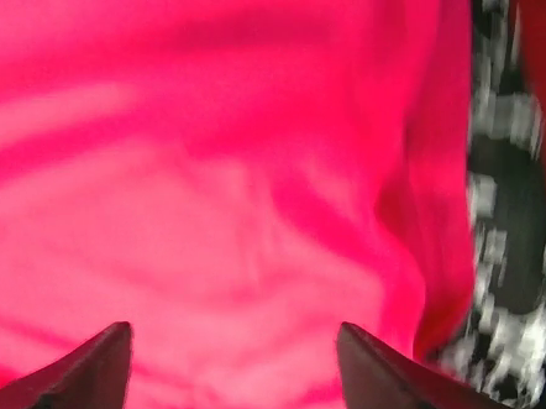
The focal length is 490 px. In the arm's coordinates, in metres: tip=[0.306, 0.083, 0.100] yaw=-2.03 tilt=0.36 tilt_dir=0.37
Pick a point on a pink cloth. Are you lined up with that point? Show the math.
Pink cloth: at (210, 158)
Where the gripper would land: (289, 197)
Gap right in the image ≈ -0.037 m
Gap up in the image ≈ 0.015 m
Image right, in the arm's axes = (cos(yaw), sin(yaw)) = (cos(-2.03), sin(-2.03)) = (-0.443, -0.896)
Image up, in the arm's axes = (-sin(yaw), cos(yaw)) = (0.896, -0.443)
Move = gap right × image right + gap up × image up = -0.037 × (-0.443, -0.896) + 0.015 × (0.896, -0.443) = (0.030, 0.027) m
New position = tip + move = (0.306, 0.083) + (0.030, 0.027) = (0.336, 0.110) m
Distance to move = √(0.030² + 0.027²) = 0.040 m
Lined up (within 0.02 m)? 0.040 ≥ 0.02, so no
